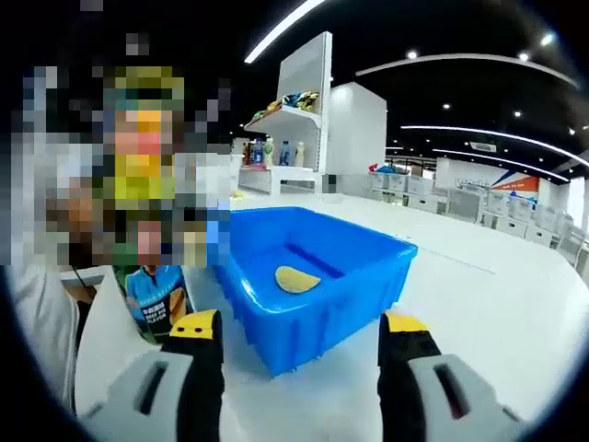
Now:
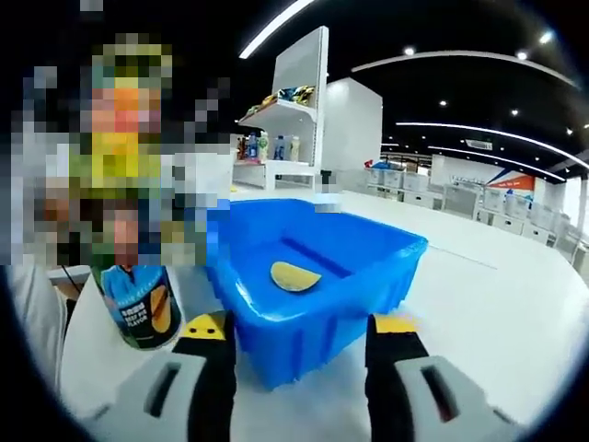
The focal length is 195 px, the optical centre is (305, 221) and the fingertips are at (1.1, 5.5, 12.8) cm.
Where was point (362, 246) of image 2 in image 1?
[354, 251]
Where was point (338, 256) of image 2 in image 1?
[335, 260]
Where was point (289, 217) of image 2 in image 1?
[291, 224]
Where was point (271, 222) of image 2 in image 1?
[274, 228]
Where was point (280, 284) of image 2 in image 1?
[283, 286]
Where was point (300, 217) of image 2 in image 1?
[302, 223]
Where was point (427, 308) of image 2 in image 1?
[422, 309]
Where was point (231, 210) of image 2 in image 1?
[236, 216]
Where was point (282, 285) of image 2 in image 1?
[286, 288]
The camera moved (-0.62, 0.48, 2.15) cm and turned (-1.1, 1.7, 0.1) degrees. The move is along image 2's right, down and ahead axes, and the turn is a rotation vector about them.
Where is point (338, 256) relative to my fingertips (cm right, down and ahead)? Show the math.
Match in image 1: (335, 260)
Lens distortion: small
With the camera's turn undone = (335, 260) rotated by (1.1, -1.7, -0.1) degrees = (329, 256)
Parallax in x = 329 − 338 = -9 px, too small to triangulate
Estimated depth ≈ 24.0 cm
Right of the camera = (x − centre x) × depth ÷ focal length = (338 − 305) × 24.0 ÷ 195 = 4.1 cm
Down from the camera = (y − centre y) × depth ÷ focal length = (256 − 221) × 24.0 ÷ 195 = 4.3 cm
Offset = (right, down, depth) − fingertips = (4.1, 4.3, 24.0) − (1.1, 5.5, 12.8) = (3.0, -1.2, 11.2) cm
Would the fingertips close on that exact spot? no
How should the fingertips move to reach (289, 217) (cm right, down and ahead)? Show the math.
Match in image 1: (291, 224)
Lens distortion: small
With the camera's turn undone = (291, 224) rotated by (1.1, -1.7, -0.1) degrees = (285, 220)
Parallax in x = 285 − 289 = -4 px, too small to triangulate
Estimated depth ≈ 31.6 cm
Right of the camera = (x − centre x) × depth ÷ focal length = (289 − 305) × 31.6 ÷ 195 = -2.6 cm
Down from the camera = (y − centre y) × depth ÷ focal length = (217 − 221) × 31.6 ÷ 195 = -0.6 cm
Offset = (right, down, depth) − fingertips = (-2.6, -0.6, 31.6) − (1.1, 5.5, 12.8) = (-3.7, -6.1, 18.8) cm
Would the fingertips close on that exact spot? no
